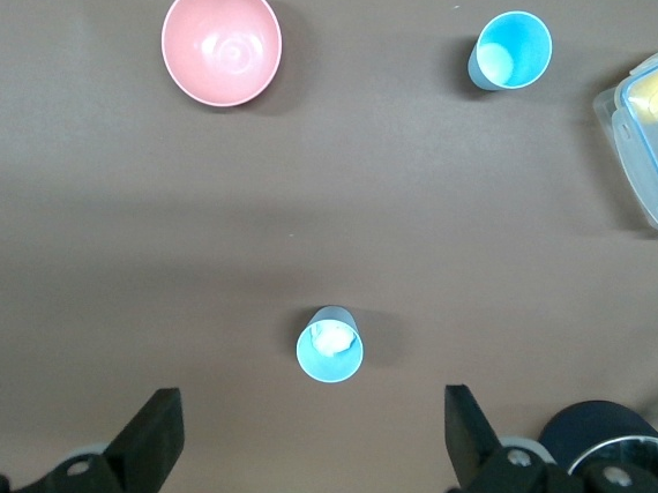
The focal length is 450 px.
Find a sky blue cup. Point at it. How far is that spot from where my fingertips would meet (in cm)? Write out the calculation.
Where the fingertips would meet: pixel (315, 391), depth ≈ 16.4 cm
Sky blue cup: pixel (511, 53), depth ≈ 52.1 cm
Ahead = object depth - fingertip depth = 52.1 - 16.4 = 35.7 cm
Right of the fingertips ≈ 20.7 cm
Down from the fingertips ≈ -26.6 cm
Straight-line distance = √(ahead² + right² + down²) = √(35.7² + 20.7² + (-26.6)²) = 49.1 cm
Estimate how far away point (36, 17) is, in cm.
54.4
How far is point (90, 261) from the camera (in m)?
0.592
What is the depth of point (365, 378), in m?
0.603
